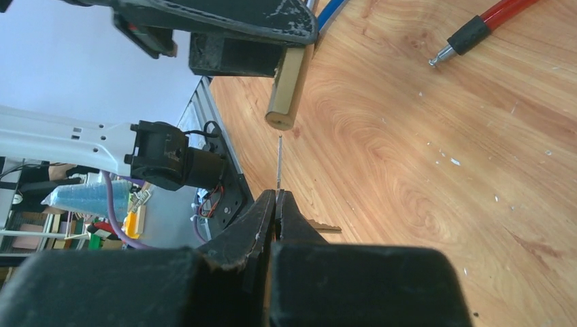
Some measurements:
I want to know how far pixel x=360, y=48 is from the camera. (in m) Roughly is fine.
Around 0.33 m.

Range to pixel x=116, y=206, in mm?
It's about 894 mm away.

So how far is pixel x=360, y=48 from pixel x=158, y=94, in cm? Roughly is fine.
I'd say 53 cm.

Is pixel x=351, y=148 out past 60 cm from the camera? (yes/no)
no

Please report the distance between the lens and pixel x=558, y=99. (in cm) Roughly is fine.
Close to 18 cm.

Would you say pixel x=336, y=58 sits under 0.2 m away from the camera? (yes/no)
no

